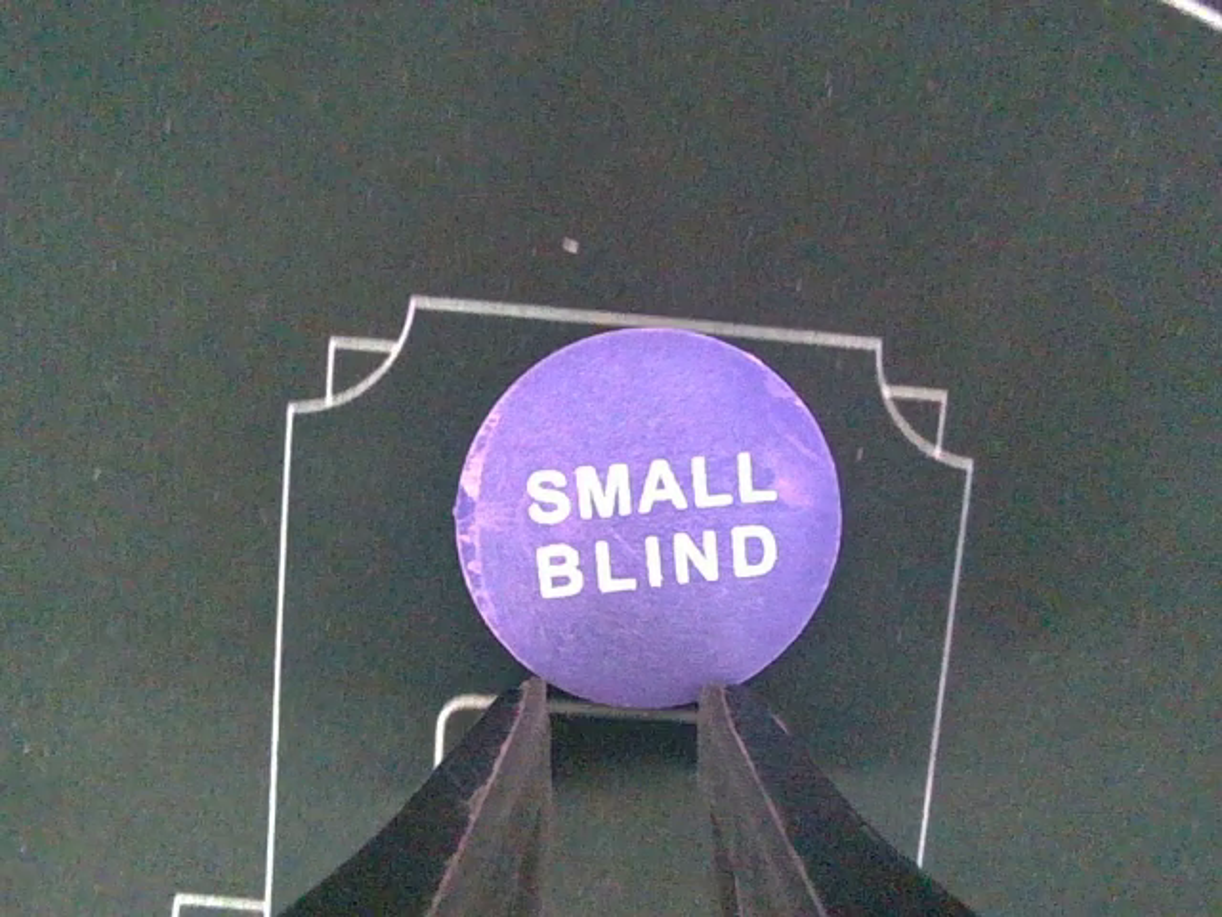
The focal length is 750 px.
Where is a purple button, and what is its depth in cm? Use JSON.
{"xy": [646, 511], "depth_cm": 8.7}
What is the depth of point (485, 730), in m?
0.076
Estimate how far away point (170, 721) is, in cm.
9.5
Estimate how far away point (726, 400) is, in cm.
8.8
